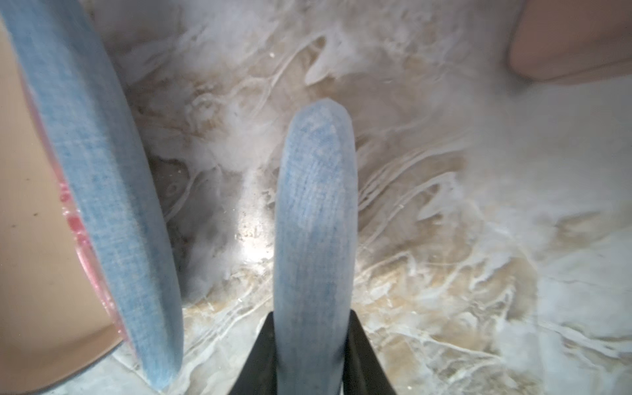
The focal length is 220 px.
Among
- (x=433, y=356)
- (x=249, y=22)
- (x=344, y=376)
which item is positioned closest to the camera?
(x=344, y=376)

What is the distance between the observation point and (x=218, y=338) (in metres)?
0.147

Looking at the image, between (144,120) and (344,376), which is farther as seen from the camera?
(144,120)

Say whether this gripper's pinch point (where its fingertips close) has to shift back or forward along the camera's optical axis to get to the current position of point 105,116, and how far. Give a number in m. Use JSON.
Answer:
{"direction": "back", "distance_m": 0.024}

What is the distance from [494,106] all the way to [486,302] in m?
0.113

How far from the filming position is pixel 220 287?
13.8 cm

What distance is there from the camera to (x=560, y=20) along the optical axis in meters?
0.089

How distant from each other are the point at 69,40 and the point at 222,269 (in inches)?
4.36

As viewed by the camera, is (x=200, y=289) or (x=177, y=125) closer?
(x=177, y=125)

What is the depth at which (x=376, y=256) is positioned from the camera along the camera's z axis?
135mm

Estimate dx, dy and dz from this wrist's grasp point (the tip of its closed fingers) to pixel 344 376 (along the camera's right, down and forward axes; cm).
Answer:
(1.1, 1.0, -1.5)

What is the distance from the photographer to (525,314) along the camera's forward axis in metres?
0.146

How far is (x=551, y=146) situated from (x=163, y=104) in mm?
207

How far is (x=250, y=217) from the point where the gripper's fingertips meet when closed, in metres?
0.062

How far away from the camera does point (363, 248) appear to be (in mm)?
133

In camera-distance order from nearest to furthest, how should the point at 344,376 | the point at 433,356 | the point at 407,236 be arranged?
the point at 344,376
the point at 407,236
the point at 433,356

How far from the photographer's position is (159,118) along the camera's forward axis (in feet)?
0.376

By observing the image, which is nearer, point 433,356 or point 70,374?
point 70,374

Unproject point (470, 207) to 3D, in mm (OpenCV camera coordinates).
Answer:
(92, 6, 128)

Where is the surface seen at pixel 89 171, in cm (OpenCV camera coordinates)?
(-6.9, -0.7, 6.9)

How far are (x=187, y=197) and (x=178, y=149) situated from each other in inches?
0.96

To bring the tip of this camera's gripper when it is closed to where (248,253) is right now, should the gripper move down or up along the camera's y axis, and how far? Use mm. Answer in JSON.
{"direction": "up", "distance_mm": 19}

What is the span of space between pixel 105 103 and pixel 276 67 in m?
0.070

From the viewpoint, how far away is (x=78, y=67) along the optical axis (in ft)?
0.215

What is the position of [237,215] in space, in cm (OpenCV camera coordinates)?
(-4.2, 1.0, 12.7)

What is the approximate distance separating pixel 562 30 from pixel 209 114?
155mm

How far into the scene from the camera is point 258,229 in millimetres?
130
